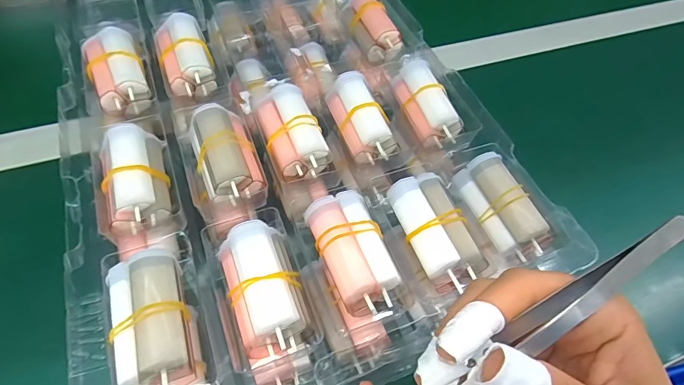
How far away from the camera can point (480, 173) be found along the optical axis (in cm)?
26.6

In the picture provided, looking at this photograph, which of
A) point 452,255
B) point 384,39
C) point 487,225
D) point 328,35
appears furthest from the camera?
point 328,35

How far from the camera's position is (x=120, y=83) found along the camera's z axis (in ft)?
0.929

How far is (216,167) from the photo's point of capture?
252mm

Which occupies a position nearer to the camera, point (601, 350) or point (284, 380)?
point (601, 350)

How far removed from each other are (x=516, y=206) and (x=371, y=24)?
7.60 inches

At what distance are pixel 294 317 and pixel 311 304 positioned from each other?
4.8cm

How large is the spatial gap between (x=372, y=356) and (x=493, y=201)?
11.8 centimetres

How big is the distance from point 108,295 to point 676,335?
35.1 cm

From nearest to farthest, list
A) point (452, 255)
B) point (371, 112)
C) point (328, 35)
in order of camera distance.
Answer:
point (452, 255) < point (371, 112) < point (328, 35)

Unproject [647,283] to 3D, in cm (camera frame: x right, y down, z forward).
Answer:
(21.8, 6.5, 29.9)

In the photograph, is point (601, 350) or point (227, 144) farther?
point (227, 144)

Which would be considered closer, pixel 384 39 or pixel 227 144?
pixel 227 144

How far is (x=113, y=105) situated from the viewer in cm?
29.0

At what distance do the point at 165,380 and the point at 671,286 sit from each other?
0.335 meters

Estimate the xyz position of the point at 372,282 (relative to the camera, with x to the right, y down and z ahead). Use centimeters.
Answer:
(1.6, 4.6, 21.6)

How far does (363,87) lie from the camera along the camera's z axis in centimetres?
29.9

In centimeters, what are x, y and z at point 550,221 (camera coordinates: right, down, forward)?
(13.2, 1.8, 26.4)

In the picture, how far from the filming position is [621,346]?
160mm

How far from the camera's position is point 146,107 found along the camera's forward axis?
30.2cm

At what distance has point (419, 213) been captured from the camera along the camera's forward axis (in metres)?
0.247

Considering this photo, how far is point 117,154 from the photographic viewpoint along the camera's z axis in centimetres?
25.2
